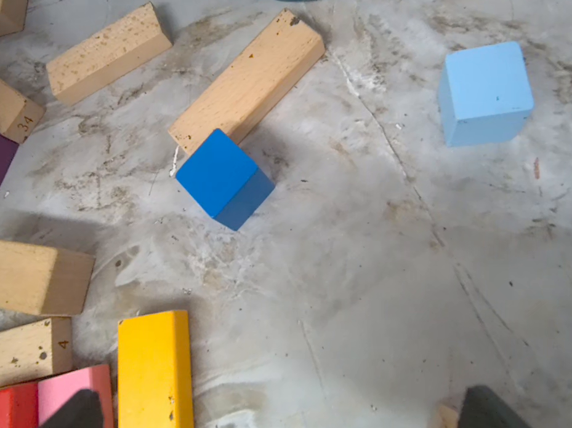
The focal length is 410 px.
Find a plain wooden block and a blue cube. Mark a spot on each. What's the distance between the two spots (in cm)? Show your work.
Plain wooden block: at (133, 40), depth ≈ 24.1 cm
Blue cube: at (220, 175), depth ≈ 18.5 cm
Gap in the image plane ≈ 9.4 cm
Depth gap = 24.1 − 18.5 = 5.6 cm
Distance = √(gap in the image plane² + depth gap²) = √(9.4² + 5.6²) = 10.9 cm
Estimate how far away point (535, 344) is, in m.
0.164
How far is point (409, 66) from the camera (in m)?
0.211
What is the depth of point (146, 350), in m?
0.185
